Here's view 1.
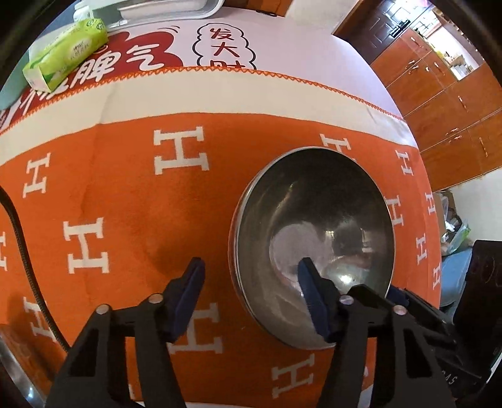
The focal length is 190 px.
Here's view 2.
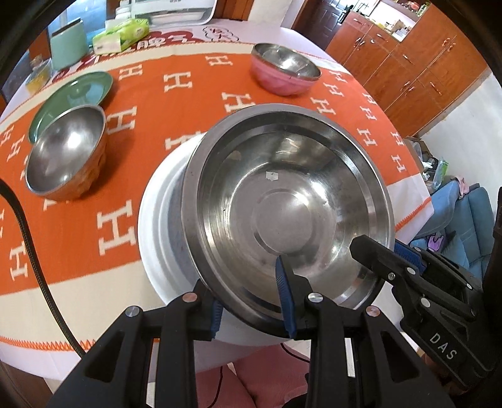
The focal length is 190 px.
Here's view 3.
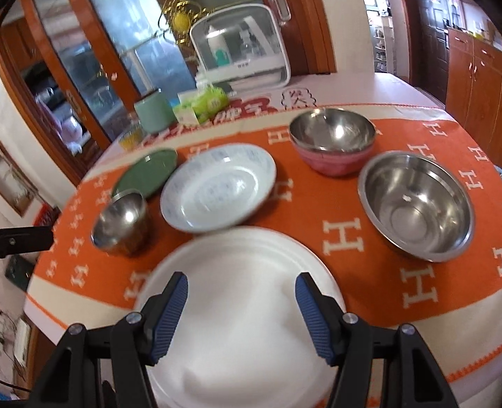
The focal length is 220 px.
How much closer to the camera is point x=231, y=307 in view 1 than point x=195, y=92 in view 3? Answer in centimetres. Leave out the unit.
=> 39.9
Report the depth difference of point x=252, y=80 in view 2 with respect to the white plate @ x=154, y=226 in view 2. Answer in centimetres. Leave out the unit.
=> 13.1
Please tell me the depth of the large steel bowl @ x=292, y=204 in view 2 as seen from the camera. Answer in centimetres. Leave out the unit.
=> 15.7
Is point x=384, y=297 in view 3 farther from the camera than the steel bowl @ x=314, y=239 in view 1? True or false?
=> True.
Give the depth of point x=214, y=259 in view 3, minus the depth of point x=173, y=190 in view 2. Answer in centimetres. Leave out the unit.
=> 7.0
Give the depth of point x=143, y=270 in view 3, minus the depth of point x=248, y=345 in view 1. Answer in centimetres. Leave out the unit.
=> 12.9
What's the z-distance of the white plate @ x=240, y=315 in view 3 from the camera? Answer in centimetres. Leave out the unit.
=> 19.0
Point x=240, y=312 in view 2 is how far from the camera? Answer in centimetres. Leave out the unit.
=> 8.1
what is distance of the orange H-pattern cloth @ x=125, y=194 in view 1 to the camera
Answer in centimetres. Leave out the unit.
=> 13.1
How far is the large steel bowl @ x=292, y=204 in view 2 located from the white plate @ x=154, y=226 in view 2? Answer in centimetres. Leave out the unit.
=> 11.9
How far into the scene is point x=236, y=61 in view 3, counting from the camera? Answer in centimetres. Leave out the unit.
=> 54.3
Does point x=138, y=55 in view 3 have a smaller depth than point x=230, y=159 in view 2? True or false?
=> False.
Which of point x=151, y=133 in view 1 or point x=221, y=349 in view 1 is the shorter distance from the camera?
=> point x=221, y=349 in view 1
